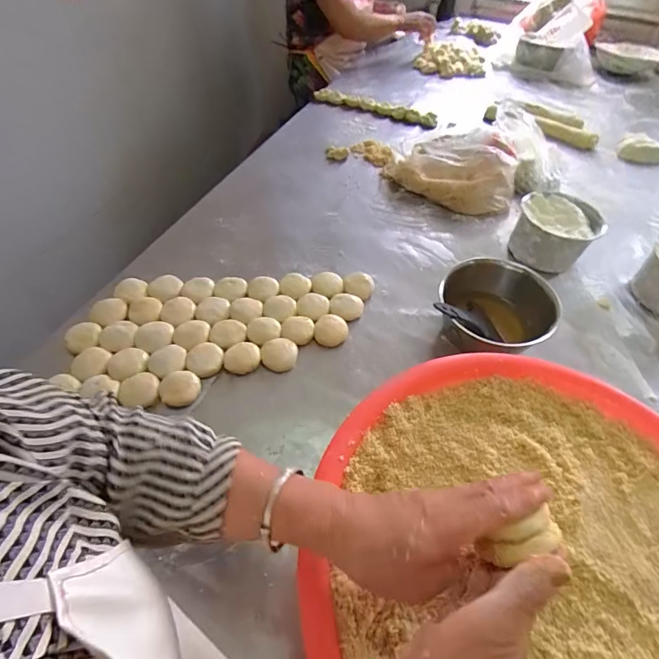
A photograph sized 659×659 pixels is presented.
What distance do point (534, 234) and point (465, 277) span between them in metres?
0.173

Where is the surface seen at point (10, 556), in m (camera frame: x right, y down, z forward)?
(-0.162, 0.115, 0.201)

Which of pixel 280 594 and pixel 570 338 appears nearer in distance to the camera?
pixel 280 594

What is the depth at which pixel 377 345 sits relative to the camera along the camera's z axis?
65.5 cm

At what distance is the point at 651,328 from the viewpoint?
2.215 feet

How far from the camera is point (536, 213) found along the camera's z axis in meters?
0.758

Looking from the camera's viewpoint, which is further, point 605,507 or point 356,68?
point 356,68

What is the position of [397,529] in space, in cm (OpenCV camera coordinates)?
(4.8, 13.9, 27.5)

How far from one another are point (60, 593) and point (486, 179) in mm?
902

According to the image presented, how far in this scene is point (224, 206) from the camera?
84.2 centimetres

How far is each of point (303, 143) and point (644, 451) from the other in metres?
0.956

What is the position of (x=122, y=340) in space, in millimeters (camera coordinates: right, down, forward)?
(-329, 18, 627)

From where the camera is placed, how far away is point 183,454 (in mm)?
316

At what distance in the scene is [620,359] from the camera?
2.050 feet

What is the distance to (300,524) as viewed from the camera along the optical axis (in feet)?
0.943

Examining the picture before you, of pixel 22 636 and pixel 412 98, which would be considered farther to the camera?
pixel 412 98

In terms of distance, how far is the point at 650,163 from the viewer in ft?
3.284

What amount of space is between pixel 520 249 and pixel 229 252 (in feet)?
1.847

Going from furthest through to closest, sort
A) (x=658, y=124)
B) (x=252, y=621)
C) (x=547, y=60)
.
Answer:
(x=547, y=60) → (x=658, y=124) → (x=252, y=621)

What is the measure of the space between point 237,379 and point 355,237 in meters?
0.385

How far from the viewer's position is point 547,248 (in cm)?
72.6

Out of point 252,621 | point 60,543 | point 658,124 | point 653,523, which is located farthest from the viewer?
point 658,124

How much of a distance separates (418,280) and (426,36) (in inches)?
39.71
